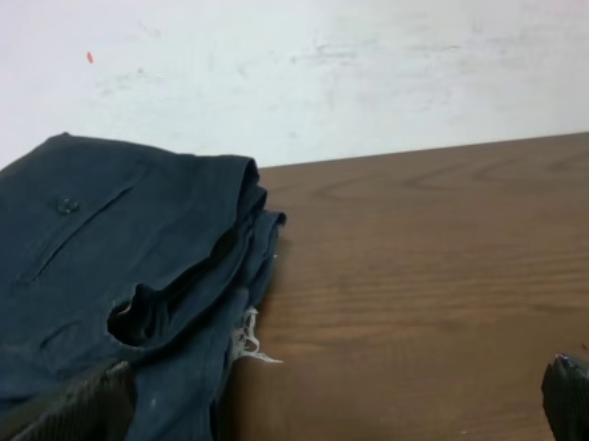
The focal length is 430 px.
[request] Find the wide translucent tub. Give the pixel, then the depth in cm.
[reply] Not in frame.
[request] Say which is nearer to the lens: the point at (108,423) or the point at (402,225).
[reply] point at (108,423)
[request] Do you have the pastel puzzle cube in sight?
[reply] Nope.
